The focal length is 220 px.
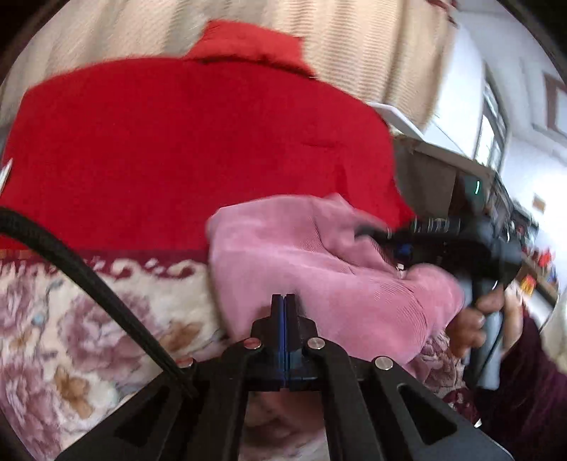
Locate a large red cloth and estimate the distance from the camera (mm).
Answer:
(177, 149), 392 mm

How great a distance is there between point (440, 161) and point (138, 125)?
1112 millimetres

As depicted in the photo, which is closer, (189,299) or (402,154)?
(189,299)

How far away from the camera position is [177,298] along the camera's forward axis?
25.9 centimetres

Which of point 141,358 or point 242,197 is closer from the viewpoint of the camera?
point 141,358

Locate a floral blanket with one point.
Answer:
[71,337]

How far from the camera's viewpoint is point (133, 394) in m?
0.130

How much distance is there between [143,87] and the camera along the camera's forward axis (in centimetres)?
34.6

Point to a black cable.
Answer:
[89,277]

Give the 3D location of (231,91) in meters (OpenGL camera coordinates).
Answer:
(-0.130, 0.386, -0.438)

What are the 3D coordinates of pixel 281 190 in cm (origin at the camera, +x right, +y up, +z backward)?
(-0.3, 12.0, -47.6)

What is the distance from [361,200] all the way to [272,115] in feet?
1.087

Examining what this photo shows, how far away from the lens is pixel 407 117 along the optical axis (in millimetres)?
993

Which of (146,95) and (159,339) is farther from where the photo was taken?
(146,95)

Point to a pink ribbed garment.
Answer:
[312, 262]

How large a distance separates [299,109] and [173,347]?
60.0cm

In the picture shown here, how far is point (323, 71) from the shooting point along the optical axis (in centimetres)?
71.3

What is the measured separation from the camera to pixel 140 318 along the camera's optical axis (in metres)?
0.214

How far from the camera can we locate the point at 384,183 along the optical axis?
0.652 metres

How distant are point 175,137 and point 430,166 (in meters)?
1.010

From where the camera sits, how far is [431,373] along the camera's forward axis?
8.07 inches
